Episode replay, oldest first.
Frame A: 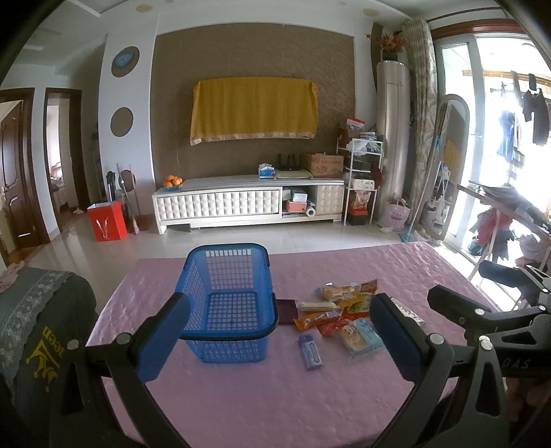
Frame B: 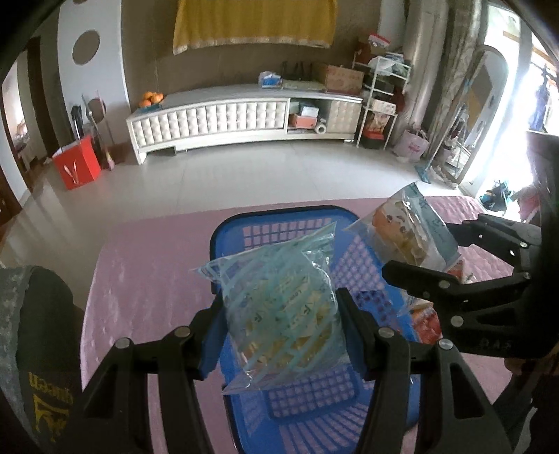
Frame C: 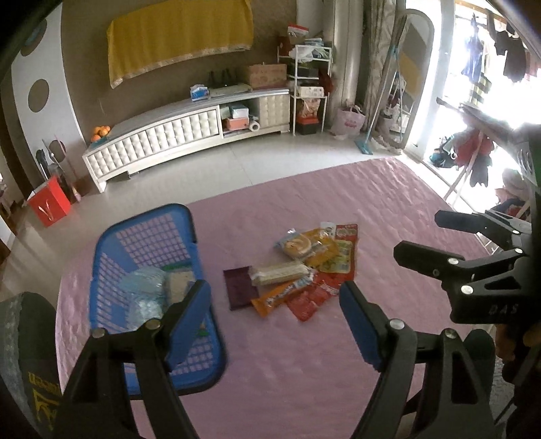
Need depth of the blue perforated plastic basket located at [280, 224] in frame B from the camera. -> 10.1 inches
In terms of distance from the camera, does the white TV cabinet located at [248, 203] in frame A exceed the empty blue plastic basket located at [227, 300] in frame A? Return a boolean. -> true
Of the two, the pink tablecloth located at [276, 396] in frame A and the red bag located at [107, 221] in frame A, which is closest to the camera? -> the pink tablecloth
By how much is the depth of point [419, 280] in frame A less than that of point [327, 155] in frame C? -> 36.5 inches
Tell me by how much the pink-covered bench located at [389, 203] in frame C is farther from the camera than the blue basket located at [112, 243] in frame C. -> 8.1 inches
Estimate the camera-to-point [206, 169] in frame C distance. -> 53.0 inches
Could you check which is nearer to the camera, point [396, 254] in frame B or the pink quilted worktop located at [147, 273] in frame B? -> point [396, 254] in frame B
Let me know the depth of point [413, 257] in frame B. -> 5.1 inches
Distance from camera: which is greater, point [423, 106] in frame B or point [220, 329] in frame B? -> point [423, 106] in frame B
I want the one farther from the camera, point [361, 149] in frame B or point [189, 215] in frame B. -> point [361, 149] in frame B
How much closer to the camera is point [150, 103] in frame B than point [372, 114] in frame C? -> 20.3 inches
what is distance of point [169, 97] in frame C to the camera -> 51.2 inches
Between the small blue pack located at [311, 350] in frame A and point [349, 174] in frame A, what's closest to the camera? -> the small blue pack located at [311, 350] in frame A
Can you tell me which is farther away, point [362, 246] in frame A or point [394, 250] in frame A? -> point [362, 246] in frame A
